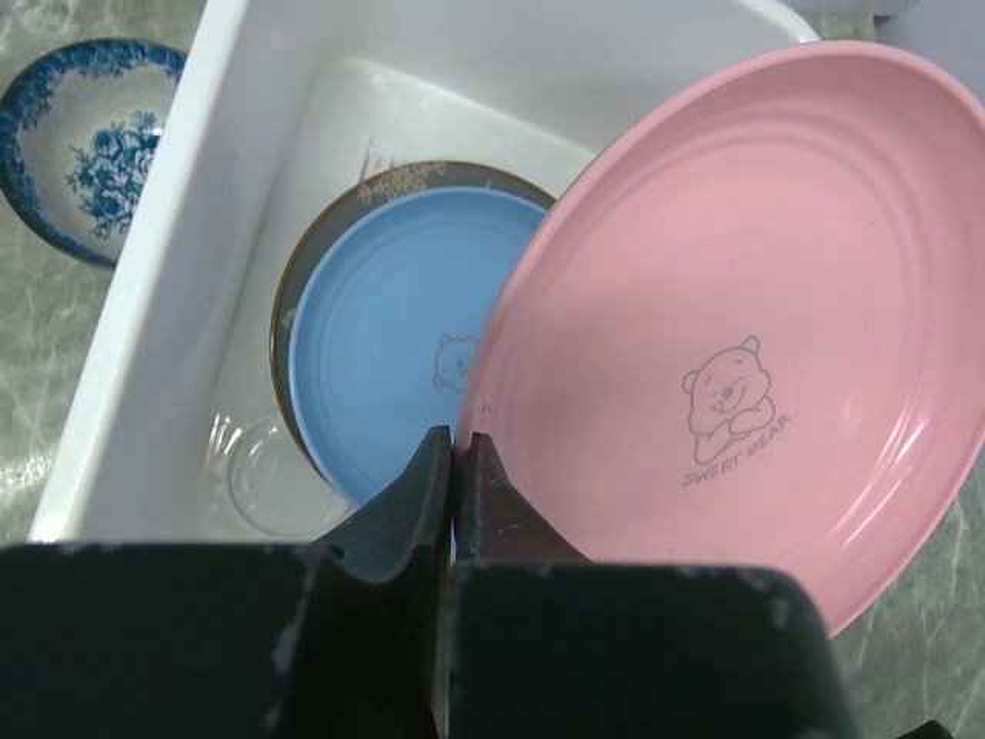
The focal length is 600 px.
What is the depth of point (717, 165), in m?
0.151
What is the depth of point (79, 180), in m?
0.318
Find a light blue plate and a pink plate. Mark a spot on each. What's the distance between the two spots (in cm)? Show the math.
Light blue plate: pixel (394, 307), depth ~ 33.5 cm
Pink plate: pixel (730, 361), depth ~ 18.1 cm
Gap in the image plane ~ 13.0 cm
Depth gap = 33.5 - 18.1 = 15.4 cm
Total distance = sqrt(gap in the image plane**2 + depth gap**2) = sqrt(13.0**2 + 15.4**2) = 20.2 cm
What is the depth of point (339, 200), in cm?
32.4
